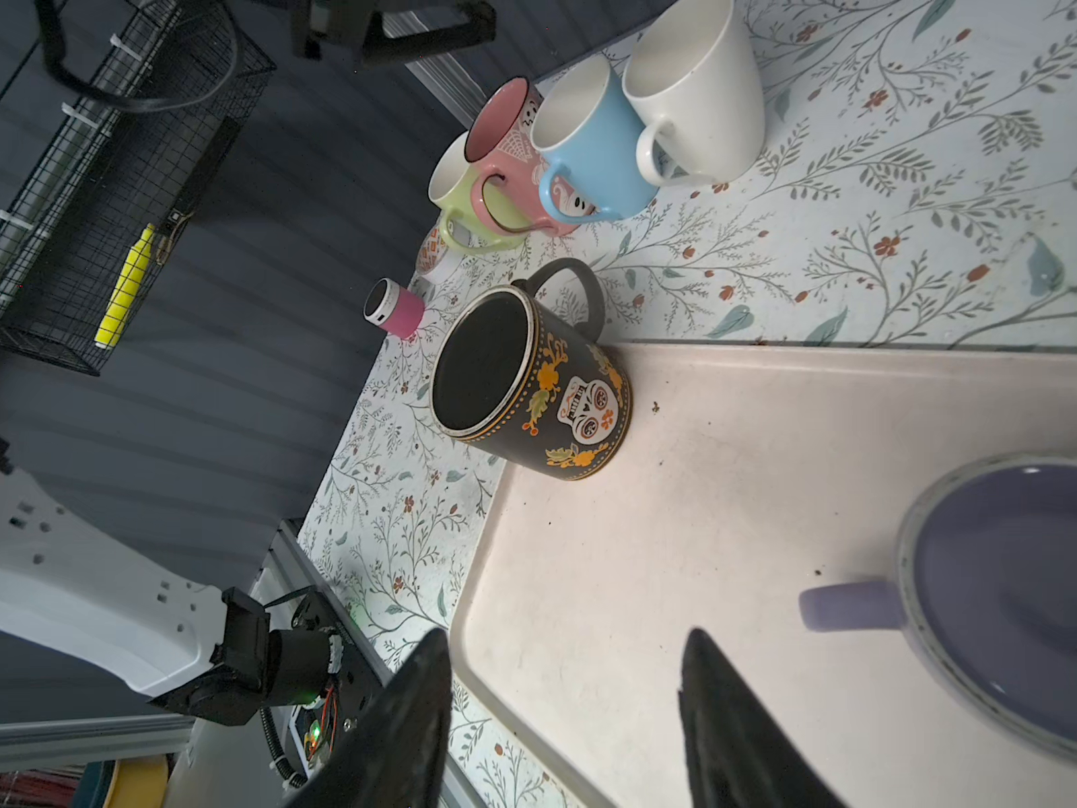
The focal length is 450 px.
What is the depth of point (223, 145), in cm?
48.1
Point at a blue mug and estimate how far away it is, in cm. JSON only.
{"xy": [587, 127], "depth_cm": 34.4}
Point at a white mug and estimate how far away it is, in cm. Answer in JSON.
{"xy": [695, 96], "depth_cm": 29.4}
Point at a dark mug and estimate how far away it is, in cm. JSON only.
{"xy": [529, 388], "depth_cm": 26.8}
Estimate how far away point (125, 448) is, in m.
0.573
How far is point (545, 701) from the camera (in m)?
0.304
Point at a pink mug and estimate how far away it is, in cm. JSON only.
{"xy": [502, 153], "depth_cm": 40.0}
